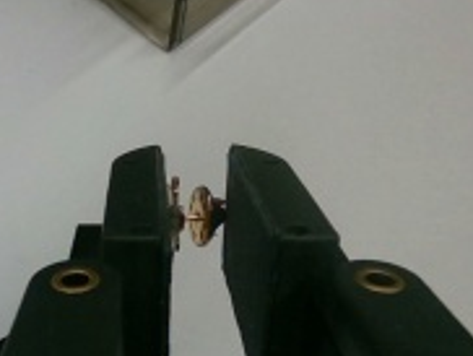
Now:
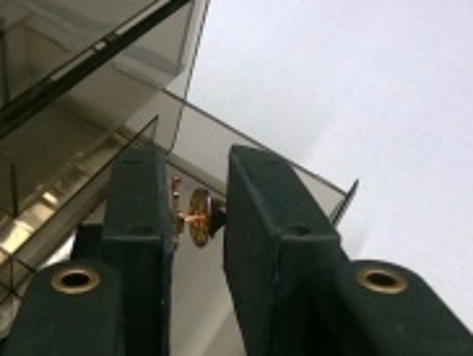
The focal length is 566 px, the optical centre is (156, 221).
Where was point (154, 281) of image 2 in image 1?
on the gripper
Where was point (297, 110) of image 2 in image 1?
out of view
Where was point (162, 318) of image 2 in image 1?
on the gripper
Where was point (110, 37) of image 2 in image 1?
out of view
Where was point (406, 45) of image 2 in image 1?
out of view
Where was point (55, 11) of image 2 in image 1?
out of view
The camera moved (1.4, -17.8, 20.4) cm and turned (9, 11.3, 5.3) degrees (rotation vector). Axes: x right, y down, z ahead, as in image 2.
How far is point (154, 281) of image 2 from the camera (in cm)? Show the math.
Match in image 1: it moves with the camera, so can't triangulate
Estimated depth ~ 8.2 cm
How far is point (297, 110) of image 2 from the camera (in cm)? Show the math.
Match in image 1: out of view, so can't triangulate
Estimated depth ~ 23.7 cm
